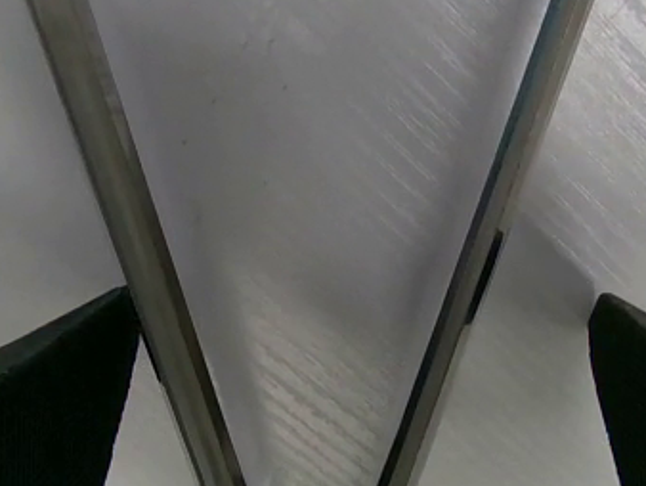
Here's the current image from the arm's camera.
Depth-wise, of the surface at <67, 448> and the surface at <150, 421>, the nearer is the surface at <67, 448>.
Of the surface at <224, 44> and the surface at <276, 463>, the shallower in depth is the surface at <224, 44>.
Relative to the camera, the surface at <362, 465> sits at a depth of 0.163 m.
Along the camera's viewing axis, the surface at <109, 287> is 0.157 m out.
The camera sees the surface at <322, 54> at a depth of 0.137 m.
A string stretched from the surface at <109, 287> to the surface at <322, 54> would measure 0.065 m.
